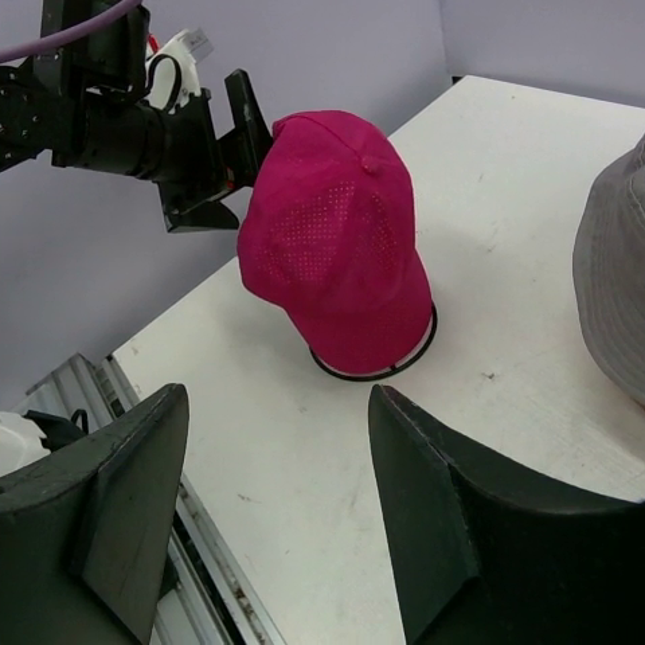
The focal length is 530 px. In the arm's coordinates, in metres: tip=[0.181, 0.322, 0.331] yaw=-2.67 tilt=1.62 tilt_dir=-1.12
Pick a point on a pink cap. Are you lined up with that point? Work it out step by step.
Pink cap: at (327, 238)
Where the gripper would land if lowered straight down: (457, 641)
Offset right in the picture ≈ -0.015 m
Offset up in the picture ≈ 0.237 m
Picture right, in the arm's axes = (cos(yaw), sin(yaw)) = (cos(-2.67), sin(-2.67)) = (-0.891, -0.454)
Picture up, in the arm's axes = (-sin(yaw), cos(yaw)) = (0.454, -0.891)
Move = offset right × picture right + offset up × picture up = -0.015 × (-0.891, -0.454) + 0.237 × (0.454, -0.891) = (0.121, -0.204) m
Target = tip + move = (0.181, 0.322) + (0.121, -0.204) = (0.302, 0.118) m
Distance to move = √(0.121² + (-0.204)²) = 0.237 m
Lined up (within 0.02 m)? 0.237 ≥ 0.02, so no
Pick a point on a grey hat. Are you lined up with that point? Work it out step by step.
Grey hat: at (644, 238)
Where the gripper would land if lowered straight down: (457, 641)
Offset right in the picture ≈ 0.172 m
Offset up in the picture ≈ 0.155 m
Picture right, in the arm's axes = (cos(yaw), sin(yaw)) = (cos(-2.67), sin(-2.67)) = (-0.891, -0.454)
Picture up, in the arm's axes = (-sin(yaw), cos(yaw)) = (0.454, -0.891)
Move = offset right × picture right + offset up × picture up = 0.172 × (-0.891, -0.454) + 0.155 × (0.454, -0.891) = (-0.083, -0.216) m
Target = tip + move = (0.181, 0.322) + (-0.083, -0.216) = (0.098, 0.106) m
Distance to move = √((-0.083)² + (-0.216)²) = 0.231 m
Lined up (within 0.02 m)? 0.231 ≥ 0.02, so no
